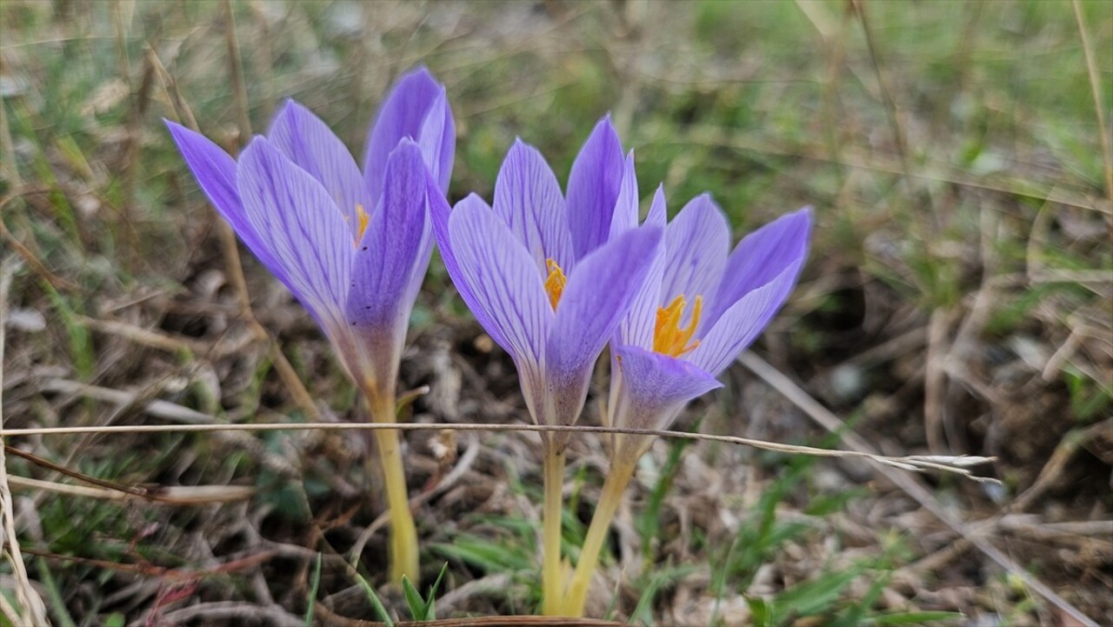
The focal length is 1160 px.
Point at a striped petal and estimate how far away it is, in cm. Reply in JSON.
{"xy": [595, 314], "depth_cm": 21.5}
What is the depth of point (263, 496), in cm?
31.6
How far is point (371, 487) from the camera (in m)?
0.319
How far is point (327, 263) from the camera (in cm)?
23.6
